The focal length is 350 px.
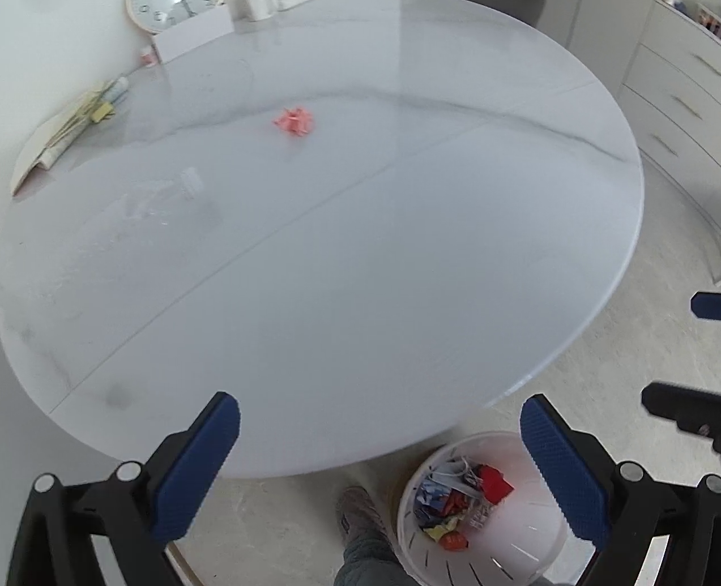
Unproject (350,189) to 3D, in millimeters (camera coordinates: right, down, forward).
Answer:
(-11, -102, 332)

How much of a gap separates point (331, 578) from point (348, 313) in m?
0.890

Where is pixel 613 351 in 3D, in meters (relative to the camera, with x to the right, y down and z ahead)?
(0.859, 0.195, 0.949)

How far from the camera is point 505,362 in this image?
244mm

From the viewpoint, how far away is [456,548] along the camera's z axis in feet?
1.554

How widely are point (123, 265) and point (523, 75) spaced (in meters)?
0.625

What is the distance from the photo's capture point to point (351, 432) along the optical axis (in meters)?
0.230

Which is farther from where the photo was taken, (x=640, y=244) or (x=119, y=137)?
(x=640, y=244)

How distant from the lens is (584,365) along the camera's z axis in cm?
94.1

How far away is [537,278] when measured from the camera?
0.898ft

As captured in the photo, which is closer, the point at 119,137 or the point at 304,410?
the point at 304,410

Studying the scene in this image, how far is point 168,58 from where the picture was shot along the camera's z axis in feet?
1.918

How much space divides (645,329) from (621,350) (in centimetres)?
16.9

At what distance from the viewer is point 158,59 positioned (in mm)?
590

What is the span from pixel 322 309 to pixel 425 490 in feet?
1.453

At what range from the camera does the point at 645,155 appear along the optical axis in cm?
138.0

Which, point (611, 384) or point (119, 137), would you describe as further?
point (611, 384)

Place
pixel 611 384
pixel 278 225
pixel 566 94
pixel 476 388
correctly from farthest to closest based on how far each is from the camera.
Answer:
pixel 611 384, pixel 566 94, pixel 278 225, pixel 476 388

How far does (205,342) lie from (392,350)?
0.155 metres

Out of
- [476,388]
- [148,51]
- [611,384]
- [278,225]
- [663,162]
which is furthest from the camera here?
[663,162]

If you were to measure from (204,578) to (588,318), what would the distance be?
1.175 meters

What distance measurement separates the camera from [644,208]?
1.217 meters

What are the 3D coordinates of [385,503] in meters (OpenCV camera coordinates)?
(0.060, 0.563, 0.812)
